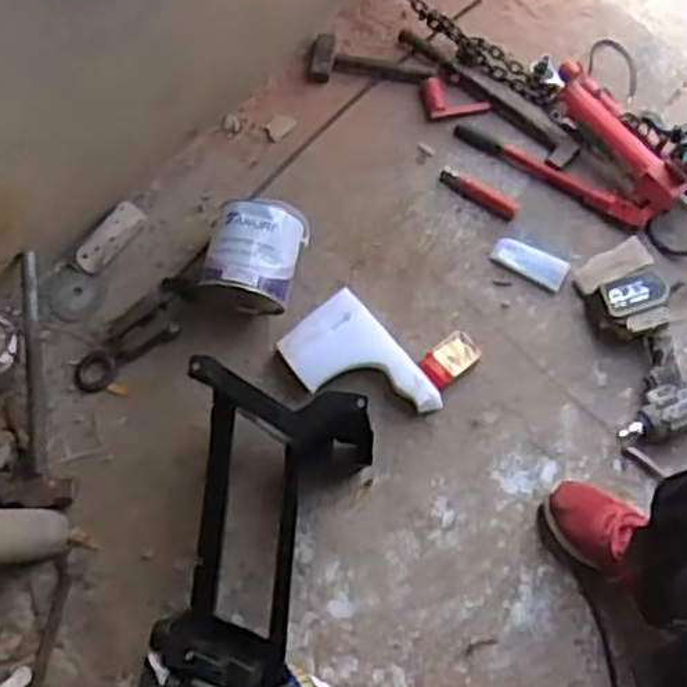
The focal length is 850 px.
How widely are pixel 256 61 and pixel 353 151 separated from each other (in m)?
0.255

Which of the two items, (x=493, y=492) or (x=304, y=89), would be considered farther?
(x=304, y=89)

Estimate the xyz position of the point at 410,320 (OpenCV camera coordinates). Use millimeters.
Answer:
(114, -44, 1470)

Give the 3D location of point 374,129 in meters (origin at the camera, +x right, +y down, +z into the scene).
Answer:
(0.058, -0.403, 1.554)

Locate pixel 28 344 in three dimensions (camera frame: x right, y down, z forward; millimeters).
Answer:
(-518, -3, 1395)

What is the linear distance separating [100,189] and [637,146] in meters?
0.968

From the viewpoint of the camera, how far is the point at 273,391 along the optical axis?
140.8cm

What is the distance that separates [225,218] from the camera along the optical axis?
4.526 ft

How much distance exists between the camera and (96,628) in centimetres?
135.7

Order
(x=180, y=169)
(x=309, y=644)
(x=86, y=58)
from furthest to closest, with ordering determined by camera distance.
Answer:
(x=180, y=169)
(x=309, y=644)
(x=86, y=58)

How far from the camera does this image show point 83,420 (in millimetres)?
1423

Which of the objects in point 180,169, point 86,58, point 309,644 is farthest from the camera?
point 180,169

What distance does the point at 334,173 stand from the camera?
1.553 meters

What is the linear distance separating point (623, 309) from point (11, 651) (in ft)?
3.575

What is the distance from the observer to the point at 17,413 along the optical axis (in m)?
1.414

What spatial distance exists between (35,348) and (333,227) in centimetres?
54.8

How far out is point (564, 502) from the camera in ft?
4.404

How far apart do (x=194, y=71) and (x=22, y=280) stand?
1.525 ft

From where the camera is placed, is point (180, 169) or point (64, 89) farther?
point (180, 169)

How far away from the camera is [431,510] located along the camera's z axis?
4.611ft

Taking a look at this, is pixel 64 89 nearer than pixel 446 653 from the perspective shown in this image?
Yes

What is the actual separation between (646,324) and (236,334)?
0.686 m

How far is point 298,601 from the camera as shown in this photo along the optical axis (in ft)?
4.512
